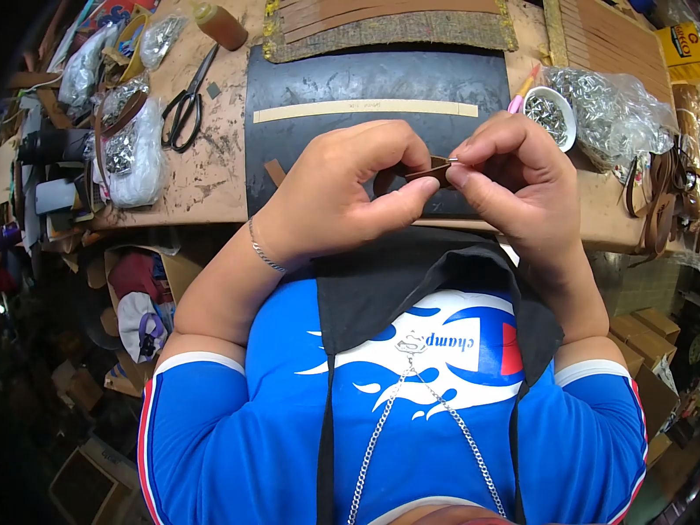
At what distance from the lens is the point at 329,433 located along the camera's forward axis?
0.139m

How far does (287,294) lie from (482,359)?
162 millimetres

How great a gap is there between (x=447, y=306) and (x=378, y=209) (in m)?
0.092

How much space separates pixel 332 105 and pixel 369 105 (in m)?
0.051

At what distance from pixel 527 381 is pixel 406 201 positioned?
151 mm

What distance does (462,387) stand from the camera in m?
0.159

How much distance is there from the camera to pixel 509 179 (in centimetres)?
15.9

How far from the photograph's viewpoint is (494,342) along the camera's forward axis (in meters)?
0.174

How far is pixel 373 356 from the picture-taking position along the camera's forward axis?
0.584 ft

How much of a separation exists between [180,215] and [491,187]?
484 mm

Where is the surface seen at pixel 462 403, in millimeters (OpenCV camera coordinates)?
(74, 97, 153)

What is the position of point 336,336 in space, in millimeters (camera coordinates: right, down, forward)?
(-10, 50, 180)

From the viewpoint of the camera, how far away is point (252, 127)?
345 millimetres

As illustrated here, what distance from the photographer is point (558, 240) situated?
133 mm

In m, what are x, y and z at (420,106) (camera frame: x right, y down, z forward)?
(0.091, -0.213, 0.315)

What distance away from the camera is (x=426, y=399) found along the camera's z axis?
0.534ft

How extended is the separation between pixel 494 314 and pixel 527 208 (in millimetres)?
89

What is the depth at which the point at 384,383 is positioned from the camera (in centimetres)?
16.9
